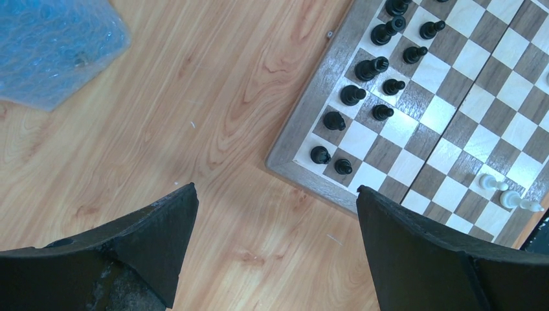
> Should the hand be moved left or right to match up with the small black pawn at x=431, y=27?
Should be right.
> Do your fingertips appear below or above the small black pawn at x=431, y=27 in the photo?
The fingertips appear below the small black pawn at x=431, y=27 in the photo.
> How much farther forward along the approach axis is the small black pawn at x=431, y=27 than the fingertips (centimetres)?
The small black pawn at x=431, y=27 is 17.6 centimetres ahead.
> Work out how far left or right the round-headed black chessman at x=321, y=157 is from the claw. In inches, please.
It comes to 1.5 inches to the right.
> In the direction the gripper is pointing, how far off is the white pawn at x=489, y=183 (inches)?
Approximately 3.2 inches.
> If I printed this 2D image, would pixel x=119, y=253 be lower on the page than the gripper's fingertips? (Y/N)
Y.
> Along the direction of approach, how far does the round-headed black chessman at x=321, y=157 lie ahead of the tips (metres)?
0.082 metres from the fingertips.
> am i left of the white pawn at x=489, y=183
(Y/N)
Y
